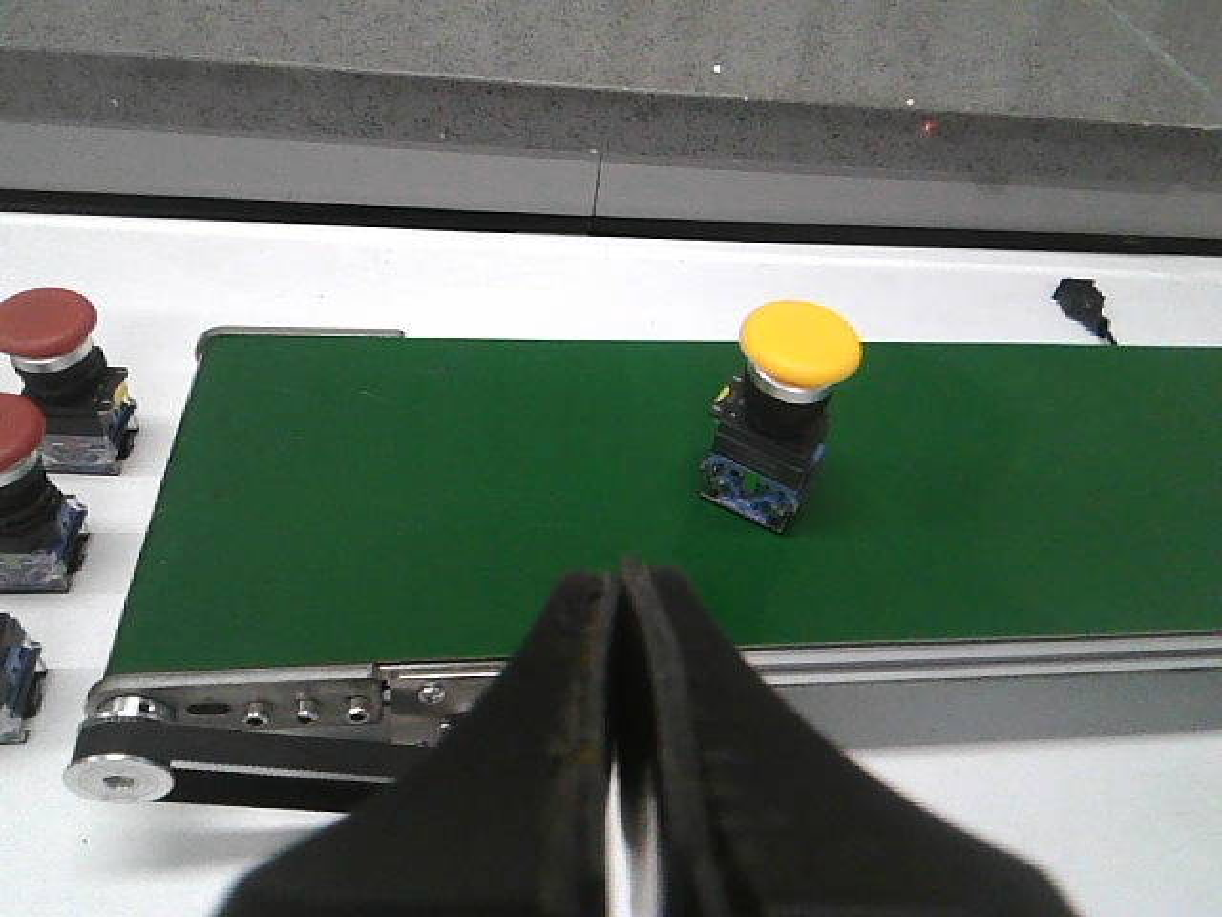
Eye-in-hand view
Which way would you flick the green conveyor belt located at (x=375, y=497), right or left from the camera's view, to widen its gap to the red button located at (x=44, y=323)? Right
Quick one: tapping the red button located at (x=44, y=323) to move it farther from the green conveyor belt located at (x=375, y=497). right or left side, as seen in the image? Right
